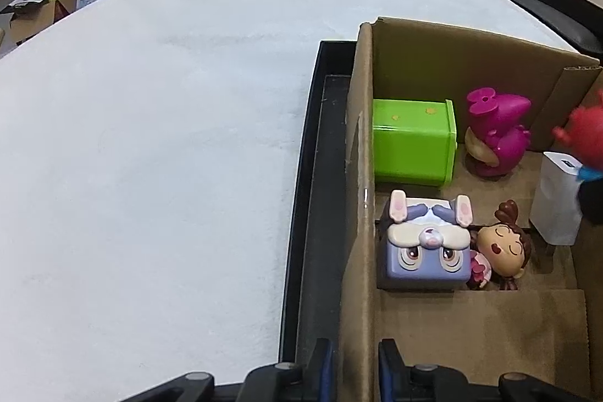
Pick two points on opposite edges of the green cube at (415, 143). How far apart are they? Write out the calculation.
Physical span: about 4.8 cm
Endpoints: (415, 100), (415, 184)
Apparent span = 184 - 100 = 84 px
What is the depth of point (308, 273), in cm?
23.1
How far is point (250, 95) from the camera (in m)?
0.294
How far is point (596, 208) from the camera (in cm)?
12.4
